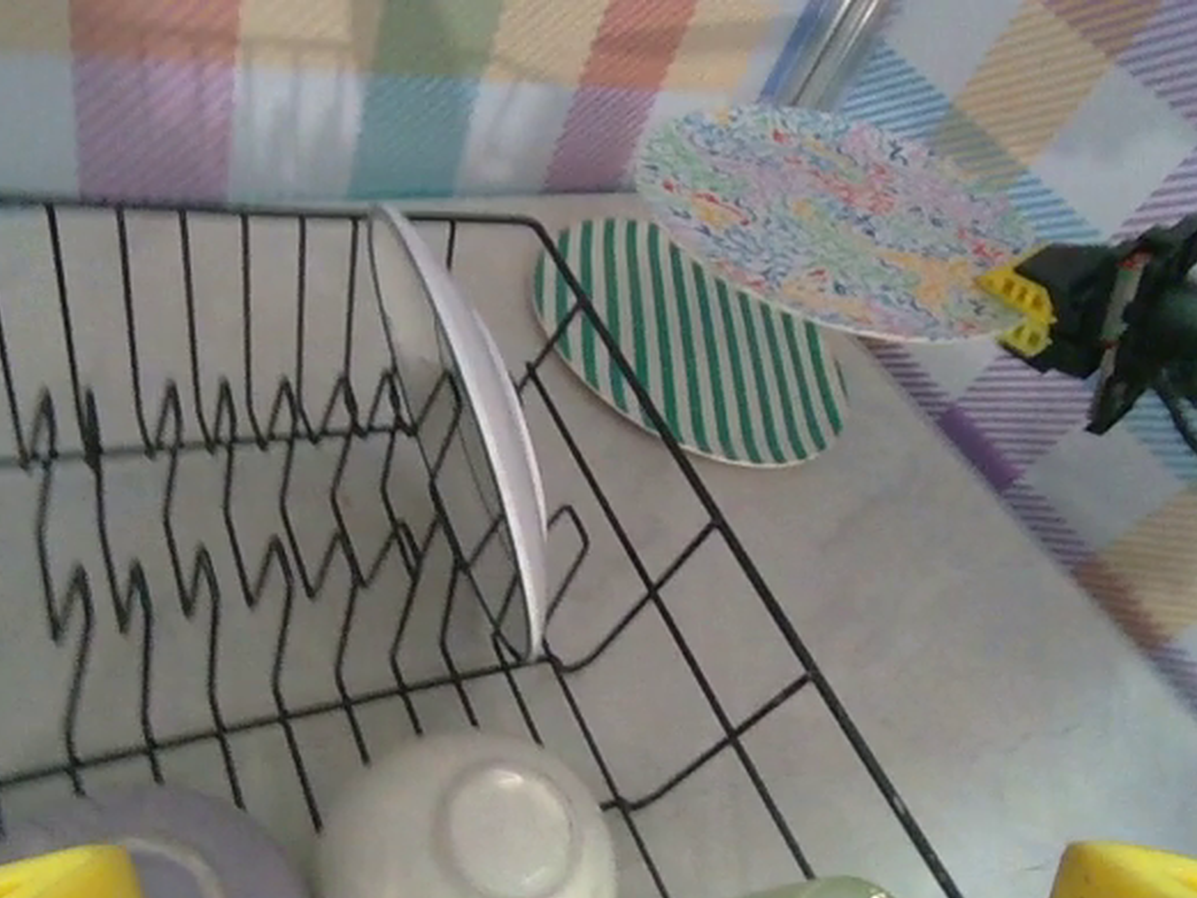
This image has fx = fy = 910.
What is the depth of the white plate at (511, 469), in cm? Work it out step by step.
Real size ≈ 15.3 cm
Opposite edges: (398, 213), (546, 609)
Apparent size = sqrt((546 - 398)^2 + (609 - 213)^2) = 423 px
Depth = focal length * real size / apparent size = 910 * 15.3 / 423 = 32.9 cm
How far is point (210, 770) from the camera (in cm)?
36.1
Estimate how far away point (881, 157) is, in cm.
60.3
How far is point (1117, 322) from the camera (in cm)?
45.1
